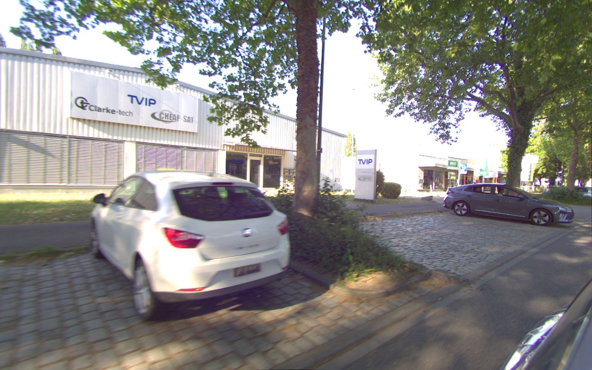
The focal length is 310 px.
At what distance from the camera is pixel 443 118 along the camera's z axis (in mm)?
18496

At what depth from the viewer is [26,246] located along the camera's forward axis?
4.94 m

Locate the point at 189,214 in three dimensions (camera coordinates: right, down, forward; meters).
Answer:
(-0.98, 0.30, 2.92)

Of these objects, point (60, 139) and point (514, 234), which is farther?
point (60, 139)

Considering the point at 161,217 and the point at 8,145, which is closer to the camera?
the point at 161,217

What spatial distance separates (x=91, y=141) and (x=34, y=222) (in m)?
9.40

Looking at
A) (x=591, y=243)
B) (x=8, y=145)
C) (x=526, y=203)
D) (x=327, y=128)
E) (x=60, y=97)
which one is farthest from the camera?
(x=327, y=128)

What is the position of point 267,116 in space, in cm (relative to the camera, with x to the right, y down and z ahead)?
(-84, -210, 1030)

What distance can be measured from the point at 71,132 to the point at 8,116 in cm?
220

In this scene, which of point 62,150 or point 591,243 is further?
point 62,150

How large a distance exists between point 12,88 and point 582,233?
21.7 meters

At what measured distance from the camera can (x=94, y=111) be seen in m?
14.7

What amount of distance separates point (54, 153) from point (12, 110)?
2.16 m

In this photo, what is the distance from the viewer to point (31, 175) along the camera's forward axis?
13.4 metres

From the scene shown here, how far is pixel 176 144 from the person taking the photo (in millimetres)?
17427

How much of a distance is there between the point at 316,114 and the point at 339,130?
71.5ft

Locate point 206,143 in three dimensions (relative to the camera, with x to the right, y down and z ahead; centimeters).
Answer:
(-519, -220, 1860)

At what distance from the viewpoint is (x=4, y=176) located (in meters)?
12.8

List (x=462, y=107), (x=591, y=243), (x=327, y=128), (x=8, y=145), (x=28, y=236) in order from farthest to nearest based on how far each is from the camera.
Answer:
(x=327, y=128) > (x=462, y=107) > (x=8, y=145) > (x=591, y=243) > (x=28, y=236)

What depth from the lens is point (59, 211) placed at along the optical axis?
803cm

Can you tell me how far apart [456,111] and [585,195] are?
1593 centimetres

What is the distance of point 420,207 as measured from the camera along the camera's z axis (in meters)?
14.0

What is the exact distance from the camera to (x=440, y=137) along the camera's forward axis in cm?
1977
